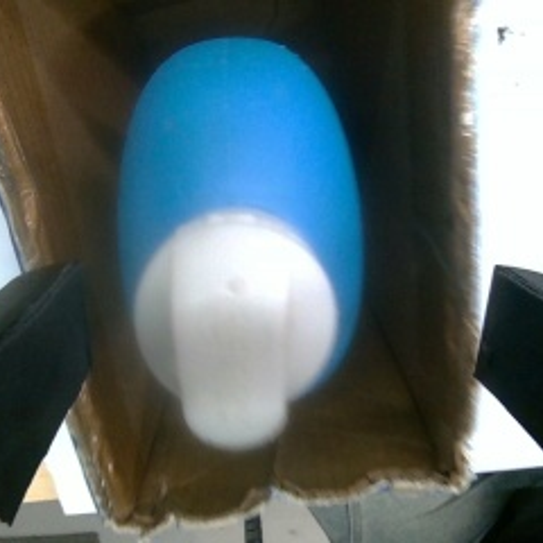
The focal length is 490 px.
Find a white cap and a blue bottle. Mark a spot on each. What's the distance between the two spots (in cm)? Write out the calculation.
White cap: at (236, 311), depth ≈ 6.2 cm
Blue bottle: at (240, 216), depth ≈ 6.7 cm
Offset in the image plane ≈ 1.3 cm
Depth offset = 6.7 - 6.2 = 0.5 cm
Total distance = √(offset in the image plane² + depth offset²) = √(1.3² + 0.5²) = 1.4 cm
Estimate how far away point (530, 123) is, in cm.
24.5
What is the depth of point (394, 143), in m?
0.130
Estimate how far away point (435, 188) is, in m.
0.107
